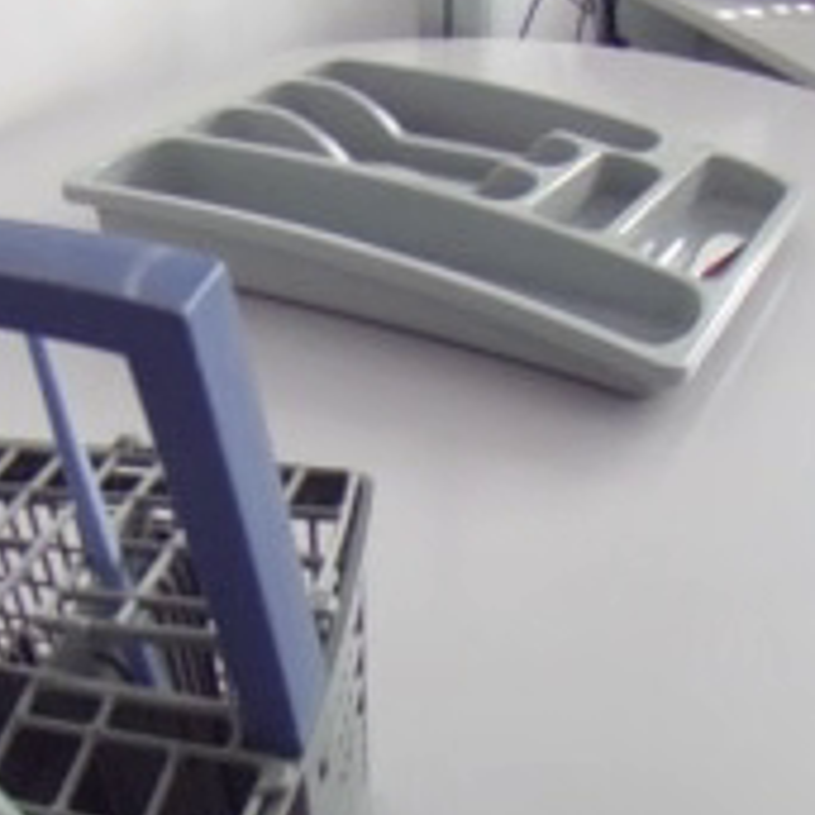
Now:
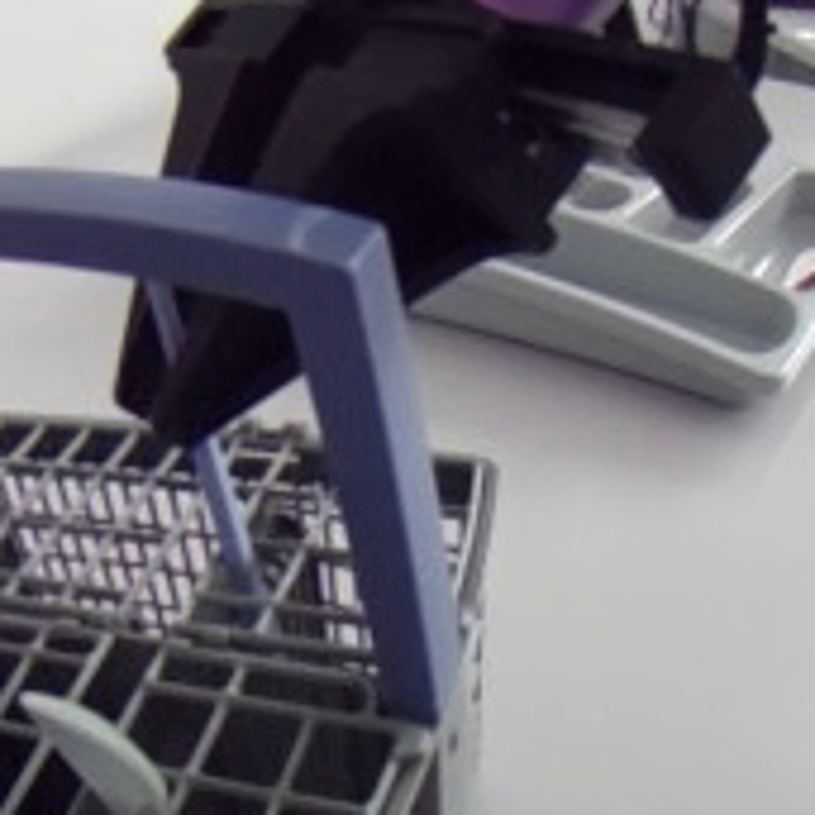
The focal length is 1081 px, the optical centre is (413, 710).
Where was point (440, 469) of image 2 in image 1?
[312, 487]
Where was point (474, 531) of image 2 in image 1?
[346, 547]
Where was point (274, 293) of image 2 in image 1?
[111, 338]
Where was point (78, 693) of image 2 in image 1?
out of view
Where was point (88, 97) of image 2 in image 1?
out of view
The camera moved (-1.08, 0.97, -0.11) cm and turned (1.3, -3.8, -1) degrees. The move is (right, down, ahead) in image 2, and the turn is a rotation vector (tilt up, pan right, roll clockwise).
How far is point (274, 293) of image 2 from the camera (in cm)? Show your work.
Same point in image 1: (111, 338)
Lens distortion: too large to triangulate
Depth ≈ 14.0 cm
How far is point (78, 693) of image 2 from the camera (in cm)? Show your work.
Same point in image 1: out of view, so can't triangulate
Depth ≈ 20.2 cm
